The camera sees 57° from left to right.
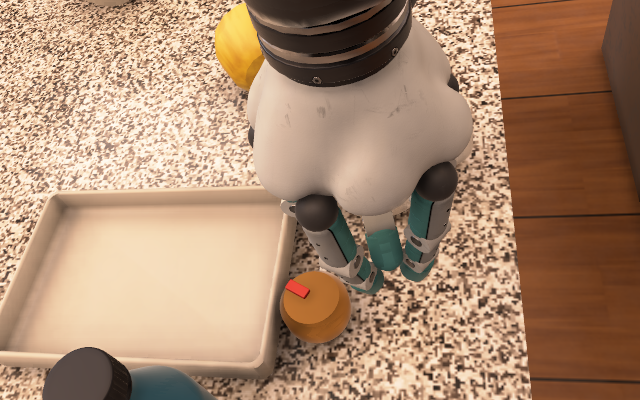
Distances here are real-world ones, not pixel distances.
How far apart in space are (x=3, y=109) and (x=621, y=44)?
1.509 metres

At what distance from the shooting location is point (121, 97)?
0.655 metres

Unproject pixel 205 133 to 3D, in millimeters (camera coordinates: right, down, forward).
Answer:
(-117, -68, 596)

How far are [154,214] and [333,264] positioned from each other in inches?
11.85

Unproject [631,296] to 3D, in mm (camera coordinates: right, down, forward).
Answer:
(715, 222, 1340)

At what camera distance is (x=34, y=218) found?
578 millimetres

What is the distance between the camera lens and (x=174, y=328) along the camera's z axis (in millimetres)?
471

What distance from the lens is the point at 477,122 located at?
1.744 feet

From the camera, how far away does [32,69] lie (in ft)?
2.364

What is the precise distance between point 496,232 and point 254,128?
0.857 ft

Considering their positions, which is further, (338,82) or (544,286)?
(544,286)

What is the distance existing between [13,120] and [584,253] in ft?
4.156

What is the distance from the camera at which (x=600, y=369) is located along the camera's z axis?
1266mm

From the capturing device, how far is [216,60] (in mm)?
658

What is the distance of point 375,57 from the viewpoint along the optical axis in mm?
207

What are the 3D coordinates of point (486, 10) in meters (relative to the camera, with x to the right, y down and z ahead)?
(0.175, -0.199, 0.613)

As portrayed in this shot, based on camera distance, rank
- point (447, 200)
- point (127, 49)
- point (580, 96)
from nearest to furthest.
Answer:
point (447, 200) → point (127, 49) → point (580, 96)

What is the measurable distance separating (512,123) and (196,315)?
1.416 m

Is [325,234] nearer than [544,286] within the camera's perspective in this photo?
Yes

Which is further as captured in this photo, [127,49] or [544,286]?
[544,286]

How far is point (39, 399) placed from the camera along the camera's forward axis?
0.465 m

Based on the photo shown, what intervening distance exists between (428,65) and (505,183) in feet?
0.897

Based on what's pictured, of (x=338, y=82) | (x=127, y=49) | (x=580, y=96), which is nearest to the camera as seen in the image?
(x=338, y=82)
